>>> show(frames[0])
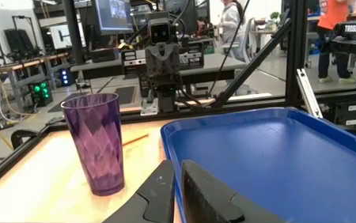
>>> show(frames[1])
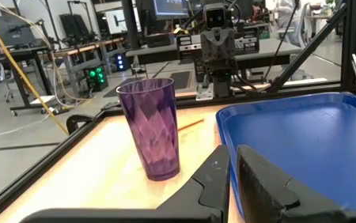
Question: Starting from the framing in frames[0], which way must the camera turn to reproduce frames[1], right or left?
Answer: left

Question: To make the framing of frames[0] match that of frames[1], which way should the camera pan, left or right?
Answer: left

